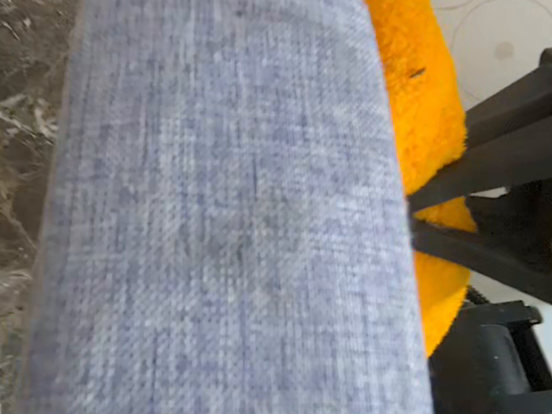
Query: What's the distance from my viewpoint to the point at column 64, row 2?
Result: Somewhere near 37.7 cm.
Query: What's farther from the viewpoint: the point at column 495, row 133 or the point at column 242, row 68?
Result: My answer is the point at column 495, row 133.
Query: Please tell me the depth of the point at column 94, row 217 as seen from the camera.
Result: Its depth is about 7.6 cm.
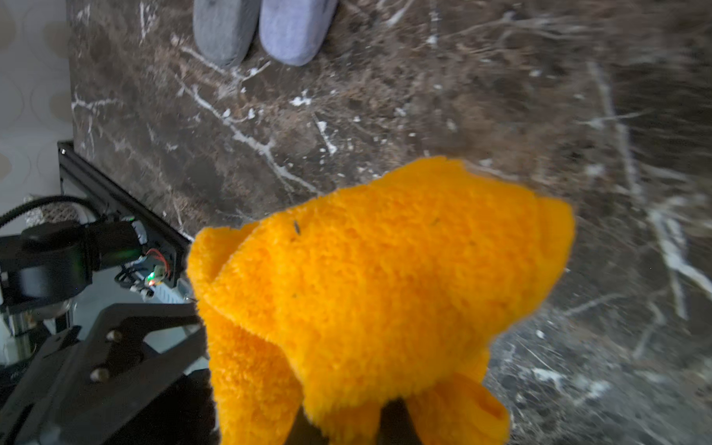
Query: What's the distance from my viewpoint to the point at column 57, row 93?
Result: Somewhere near 48.2 cm.
Query: What's farther from the viewpoint: the point at column 299, row 20 or the point at column 91, row 385?
Result: My answer is the point at column 299, row 20.
Query: Please tell me the depth of the point at column 298, row 42 as seen from the camera.
Result: Its depth is about 20.7 cm.
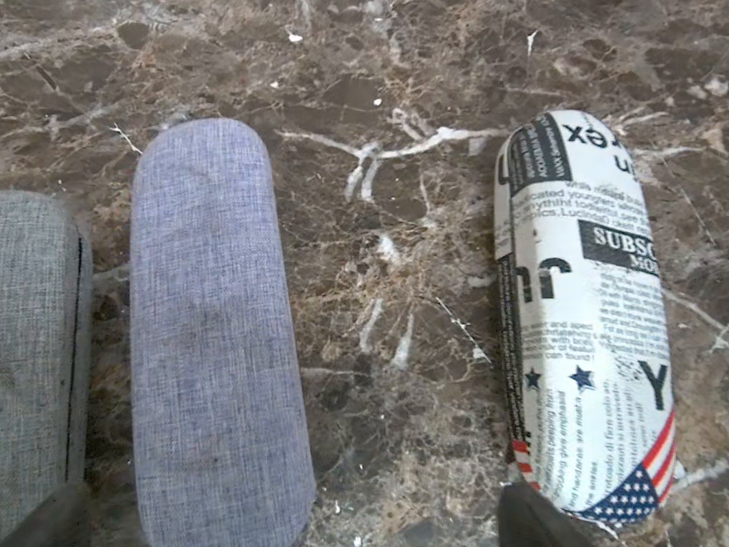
Query: What's the distance from my viewpoint to the point at column 655, row 3?
Result: Somewhere near 30.8 cm.
Query: What's farther from the viewpoint: the point at column 576, row 418 or the point at column 255, row 99?
Result: My answer is the point at column 255, row 99.
Query: Please tell me the depth of the point at column 137, row 315 as seen from the camera.
Result: Its depth is about 16.0 cm.
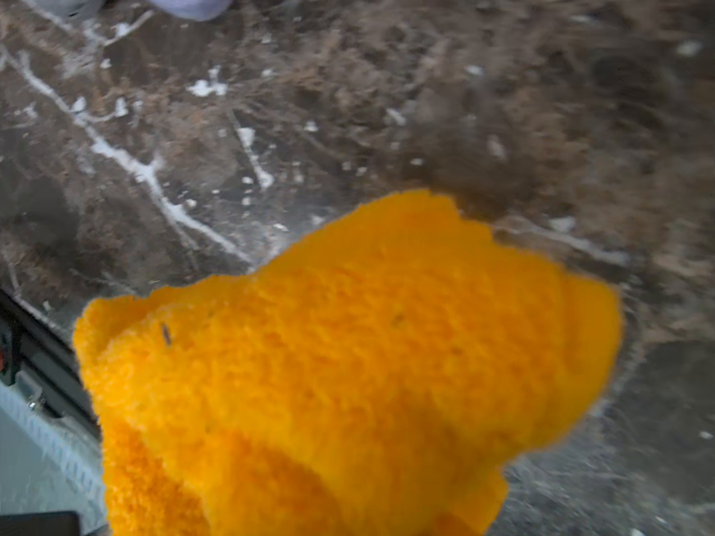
Query: What's the distance from my viewpoint to the point at column 658, row 430?
Result: Somewhere near 16.6 cm.
Query: What's farther from the viewpoint: the point at column 438, row 73 or the point at column 386, row 343?
Result: My answer is the point at column 438, row 73.
Query: Please tell me the depth of the point at column 665, row 514 as seen from the camera.
Result: Its depth is about 17.2 cm.
